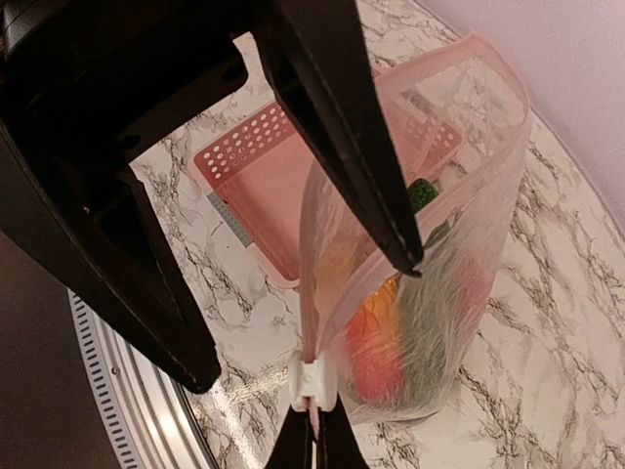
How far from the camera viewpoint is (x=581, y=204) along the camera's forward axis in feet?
1.386

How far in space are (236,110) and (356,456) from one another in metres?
0.534

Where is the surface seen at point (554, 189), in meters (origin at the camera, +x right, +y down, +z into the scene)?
(0.401, -0.068, 0.435)

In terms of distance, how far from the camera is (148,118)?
0.092 m

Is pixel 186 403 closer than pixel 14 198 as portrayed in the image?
No

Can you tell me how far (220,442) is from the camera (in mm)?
339

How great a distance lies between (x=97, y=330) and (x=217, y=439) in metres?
0.222

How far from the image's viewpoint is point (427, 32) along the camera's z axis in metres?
0.581

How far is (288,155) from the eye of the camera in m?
0.474

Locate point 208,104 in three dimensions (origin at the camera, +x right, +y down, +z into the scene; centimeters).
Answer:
(-3.3, -4.3, 10.6)

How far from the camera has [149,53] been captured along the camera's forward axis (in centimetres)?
7.4

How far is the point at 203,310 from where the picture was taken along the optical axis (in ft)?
1.319

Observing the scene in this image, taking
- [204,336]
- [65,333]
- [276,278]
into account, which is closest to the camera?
[204,336]

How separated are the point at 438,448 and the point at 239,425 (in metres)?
0.239

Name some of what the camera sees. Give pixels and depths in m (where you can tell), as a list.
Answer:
- pale zipper strip (306,264)
- white slider (312,383): 0.076 m

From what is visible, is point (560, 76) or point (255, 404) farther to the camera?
point (560, 76)

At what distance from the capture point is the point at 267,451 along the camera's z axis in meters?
0.334

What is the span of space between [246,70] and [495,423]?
0.447m
